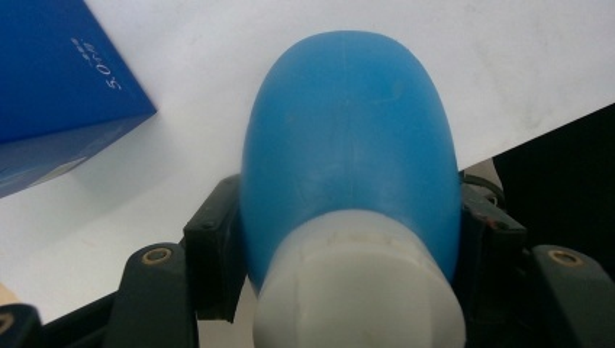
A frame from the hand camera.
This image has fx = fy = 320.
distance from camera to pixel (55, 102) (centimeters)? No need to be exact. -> 14 cm
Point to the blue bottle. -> (348, 145)
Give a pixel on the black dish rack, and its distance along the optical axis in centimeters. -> not found
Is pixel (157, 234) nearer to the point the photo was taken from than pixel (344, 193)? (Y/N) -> N
